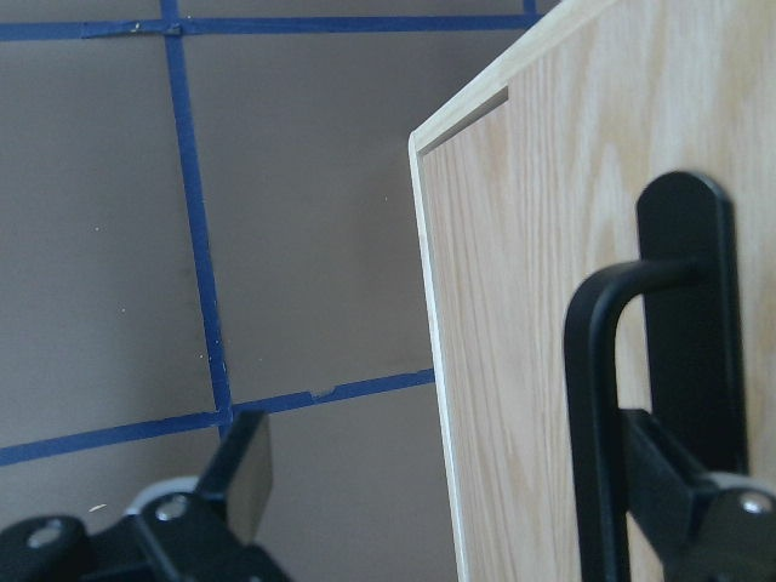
Quick one: lateral offset from the jaws to the handle near (594,424)? -> 37 millimeters to the right.
Tell me the up/down offset of the handle near (594,424) relative to the end effector's line of sight in the wrist image. -> 9 millimeters up.
distance from camera to the handle near (594,424)? -> Roughly 139 millimeters.
